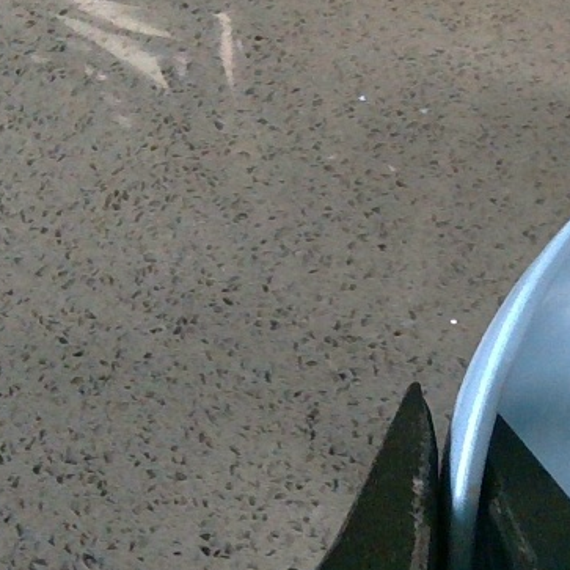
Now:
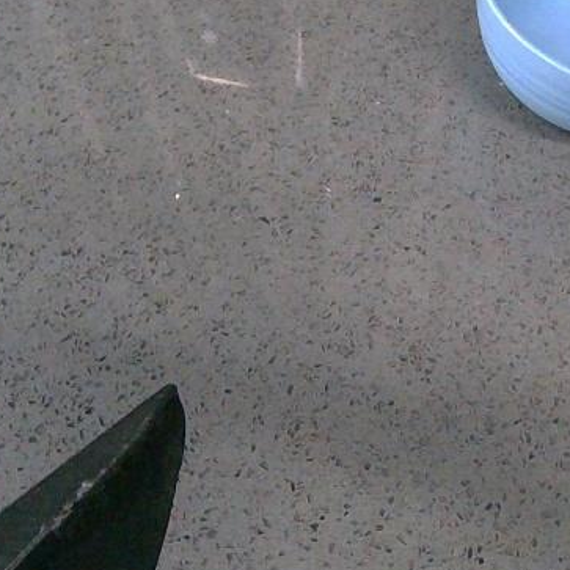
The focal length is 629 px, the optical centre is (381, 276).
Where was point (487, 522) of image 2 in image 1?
out of view
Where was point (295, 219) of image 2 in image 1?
out of view
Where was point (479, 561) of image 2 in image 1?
out of view
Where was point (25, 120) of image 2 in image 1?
out of view
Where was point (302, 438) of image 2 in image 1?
out of view
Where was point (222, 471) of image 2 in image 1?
out of view
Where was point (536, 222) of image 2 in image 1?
out of view
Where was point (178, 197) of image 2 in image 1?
out of view
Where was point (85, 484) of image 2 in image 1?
on the gripper
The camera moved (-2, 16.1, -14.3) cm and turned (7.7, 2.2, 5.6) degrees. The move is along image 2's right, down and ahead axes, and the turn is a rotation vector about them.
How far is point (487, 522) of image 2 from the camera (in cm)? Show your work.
Same point in image 1: out of view, so can't triangulate
Depth ≈ 20.8 cm
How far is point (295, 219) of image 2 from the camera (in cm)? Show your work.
Same point in image 1: out of view, so can't triangulate
Depth ≈ 26.1 cm
